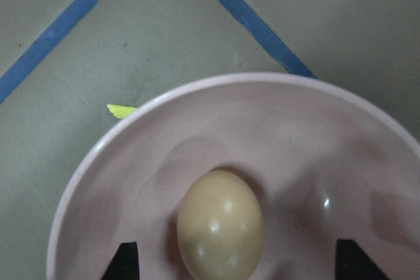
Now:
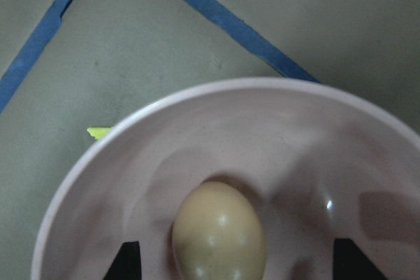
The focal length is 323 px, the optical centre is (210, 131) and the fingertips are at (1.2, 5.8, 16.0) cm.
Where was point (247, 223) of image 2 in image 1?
[251, 212]
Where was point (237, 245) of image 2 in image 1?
[239, 231]
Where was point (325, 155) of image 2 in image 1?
[330, 157]
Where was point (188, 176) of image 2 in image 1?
[197, 163]
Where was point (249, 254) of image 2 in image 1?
[249, 240]
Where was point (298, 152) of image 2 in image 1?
[305, 152]
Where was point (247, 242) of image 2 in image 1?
[249, 229]
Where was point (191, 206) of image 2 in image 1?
[199, 190]
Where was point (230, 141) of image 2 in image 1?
[242, 134]
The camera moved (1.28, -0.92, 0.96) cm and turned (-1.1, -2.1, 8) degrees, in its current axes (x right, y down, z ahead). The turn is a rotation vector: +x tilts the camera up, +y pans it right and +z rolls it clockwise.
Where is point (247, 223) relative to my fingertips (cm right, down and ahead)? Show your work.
Same point in image 1: (251, 212)
Lens distortion: small
Without the rotation = (251, 212) rotated by (1.1, 2.1, -8) degrees = (273, 199)
Disparity in x = 273 - 247 = 26 px
Pixels from centre = 273 - 210 = 63 px
Depth = (focal length × move right - pixels from centre × move ahead) / disparity = (323 × 1.28 - 63 × 0.96) / 26 = (413.44 - 60.48) / 26 = 352.96 / 26 = 13.6 cm
Right of the camera = (x - centre x) × depth / focal length = (247 - 210) × 13.6 / 323 = 1.6 cm
Down from the camera = (y - centre y) × depth / focal length = (223 - 131) × 13.6 / 323 = 3.9 cm
From the fingertips = (right, down, depth) - fingertips = (1.6, 3.9, 13.6) - (1.2, 5.8, 16.0) = (0.4, -1.9, -2.4) cm
Would the fingertips close on that exact spot? no
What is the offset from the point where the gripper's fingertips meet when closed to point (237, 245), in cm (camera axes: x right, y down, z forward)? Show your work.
Same point in image 1: (239, 231)
Lens distortion: small
Without the rotation = (239, 231) rotated by (1.1, 2.1, -8) degrees = (264, 219)
Disparity in x = 264 - 237 = 27 px
Pixels from centre = 264 - 210 = 54 px
Depth = (focal length × move right - pixels from centre × move ahead) / disparity = (323 × 1.28 - 54 × 0.96) / 27 = (413.44 - 51.84) / 27 = 361.6 / 27 = 13.4 cm
Right of the camera = (x - centre x) × depth / focal length = (237 - 210) × 13.4 / 323 = 1.1 cm
Down from the camera = (y - centre y) × depth / focal length = (245 - 131) × 13.4 / 323 = 4.7 cm
From the fingertips = (right, down, depth) - fingertips = (1.1, 4.7, 13.4) - (1.2, 5.8, 16.0) = (-0.1, -1.1, -2.6) cm
Would the fingertips close on that exact spot? maybe
